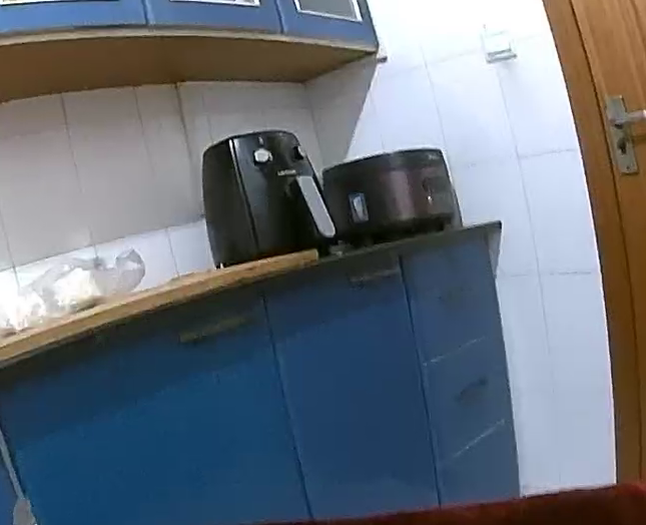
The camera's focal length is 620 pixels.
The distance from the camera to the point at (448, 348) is 1.36 m.
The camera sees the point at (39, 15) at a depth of 0.97 m.
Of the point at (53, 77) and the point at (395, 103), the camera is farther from the point at (395, 103).
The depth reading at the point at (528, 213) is 1.47 m.
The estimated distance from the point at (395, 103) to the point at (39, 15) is 0.98 m.
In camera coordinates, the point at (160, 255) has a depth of 1.44 m.
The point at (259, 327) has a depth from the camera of 0.98 m.
